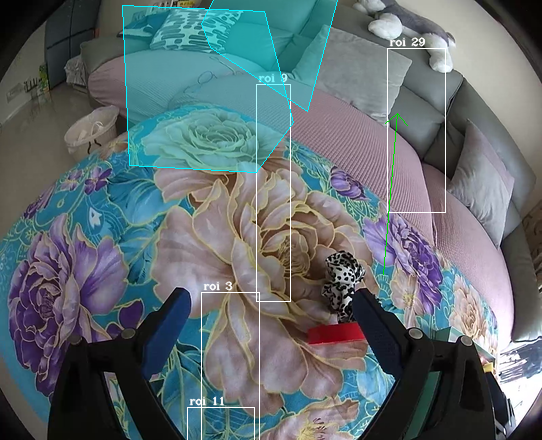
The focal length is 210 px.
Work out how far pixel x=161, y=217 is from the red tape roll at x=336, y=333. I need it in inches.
roughly 8 inches

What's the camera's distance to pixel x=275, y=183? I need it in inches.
roughly 11 inches

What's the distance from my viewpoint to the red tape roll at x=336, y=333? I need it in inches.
roughly 6 inches

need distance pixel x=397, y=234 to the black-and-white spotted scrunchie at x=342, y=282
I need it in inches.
roughly 7 inches

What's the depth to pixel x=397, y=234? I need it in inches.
roughly 12 inches

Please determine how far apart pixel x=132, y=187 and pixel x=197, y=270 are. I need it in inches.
roughly 5 inches

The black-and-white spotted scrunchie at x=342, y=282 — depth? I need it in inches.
roughly 7 inches

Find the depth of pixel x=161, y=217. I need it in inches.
roughly 8 inches

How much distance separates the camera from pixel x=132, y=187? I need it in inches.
roughly 8 inches

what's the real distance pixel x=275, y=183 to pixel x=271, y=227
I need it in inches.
roughly 3 inches

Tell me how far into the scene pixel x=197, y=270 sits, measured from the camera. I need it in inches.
roughly 7 inches

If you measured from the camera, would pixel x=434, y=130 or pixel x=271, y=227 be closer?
pixel x=271, y=227

